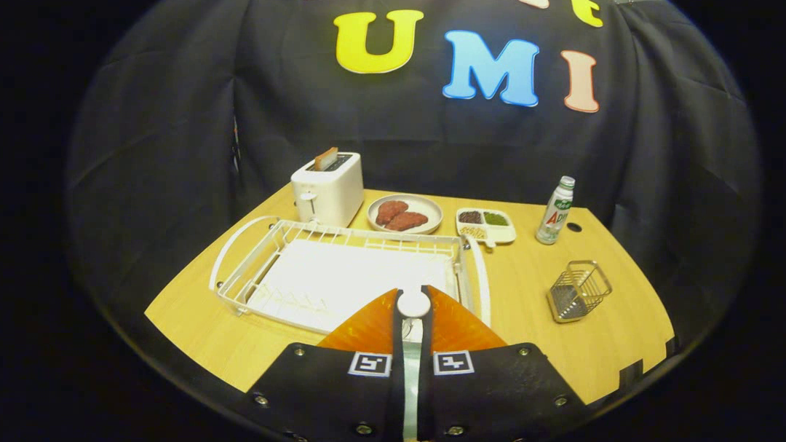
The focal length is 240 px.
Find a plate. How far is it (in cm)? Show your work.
Position in the image: (421, 206)
Endpoints: (367, 211), (442, 215)
Apparent span = sqrt((442 - 367)**2 + (215 - 211)**2) = 75 px
True span ~ 21.4 cm
Distance = focal length * true span / apparent span = 240 * 21.4 / 75 = 68.5 cm
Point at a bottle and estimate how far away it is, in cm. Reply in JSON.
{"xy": [560, 200], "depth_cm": 51.9}
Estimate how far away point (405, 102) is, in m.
0.801
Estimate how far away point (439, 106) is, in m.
0.803
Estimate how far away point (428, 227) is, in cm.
62.5
